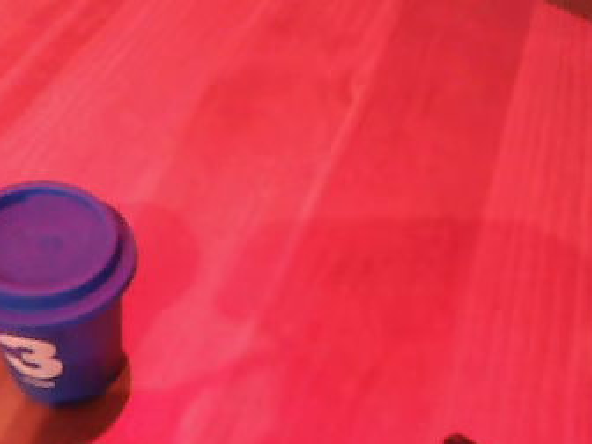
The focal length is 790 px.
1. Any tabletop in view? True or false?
true
